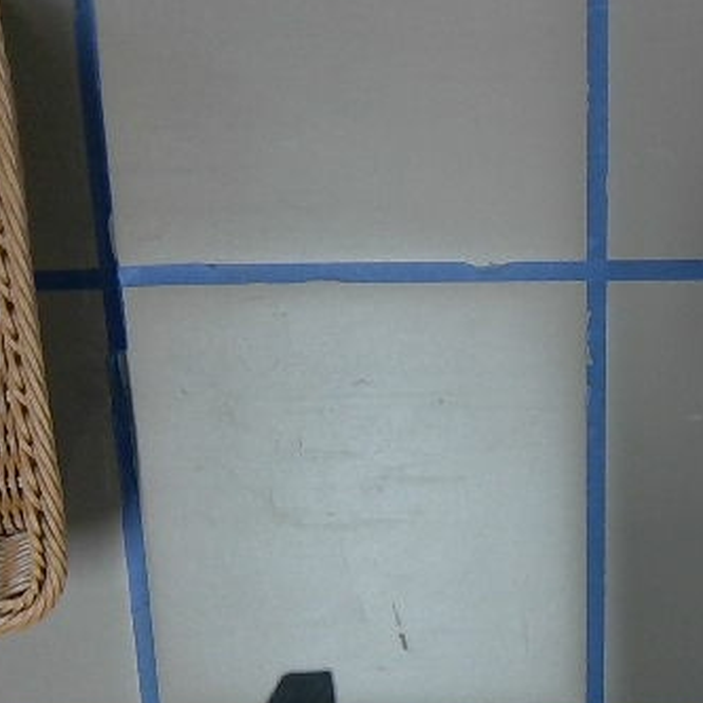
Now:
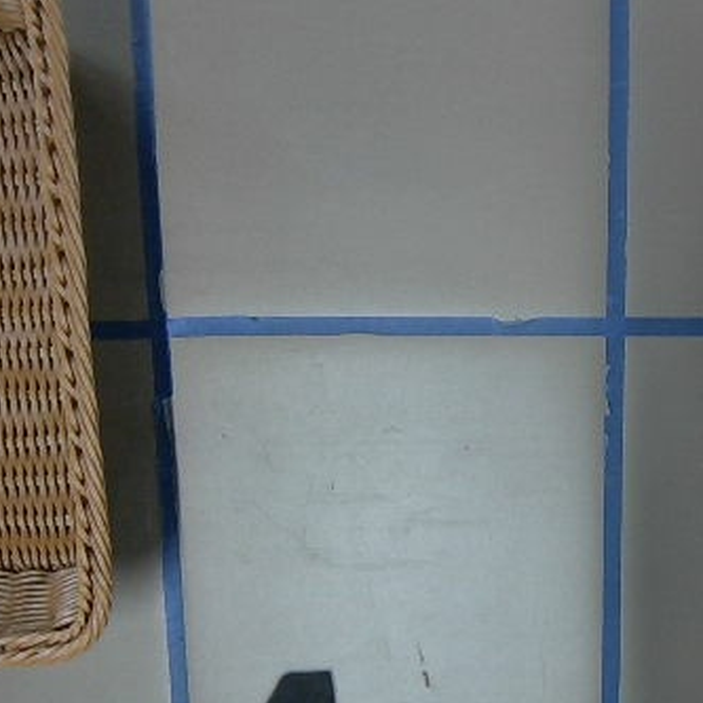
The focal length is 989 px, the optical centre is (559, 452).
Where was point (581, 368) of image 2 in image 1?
[561, 315]
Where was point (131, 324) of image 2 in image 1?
[80, 273]
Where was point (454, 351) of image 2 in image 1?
[426, 298]
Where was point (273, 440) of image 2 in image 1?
[235, 395]
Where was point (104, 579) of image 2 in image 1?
[57, 545]
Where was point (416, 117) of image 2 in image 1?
[379, 45]
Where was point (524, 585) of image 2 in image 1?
[504, 544]
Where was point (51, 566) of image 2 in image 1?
[5, 531]
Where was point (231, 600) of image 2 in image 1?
[197, 564]
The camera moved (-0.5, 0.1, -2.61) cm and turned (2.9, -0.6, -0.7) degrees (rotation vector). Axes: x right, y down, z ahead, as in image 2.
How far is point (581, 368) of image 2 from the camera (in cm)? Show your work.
Same point in image 1: (561, 315)
Lens distortion: small
With the camera's turn undone = (561, 315) rotated by (-2.9, 0.6, 0.7) degrees = (573, 366)
Shift in x = 573 - 581 = -8 px, too small to triangulate
Depth ≈ 51.8 cm
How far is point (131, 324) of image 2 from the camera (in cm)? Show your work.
Same point in image 1: (80, 273)
Lens distortion: small
With the camera's turn undone = (80, 273) rotated by (-2.9, 0.6, 0.7) degrees = (98, 319)
Shift in x = 98 - 131 = -33 px
Pixels from centre = 98 - 559 = -461 px
Depth = (focal length × move right - pixels from centre × move ahead) / shift = (989 × (-0.5) - (-461) × (-2.61)) / (-33) = (-494.5 - 1203.21) / (-33) = -1697.71 / (-33) = 51.4 cm
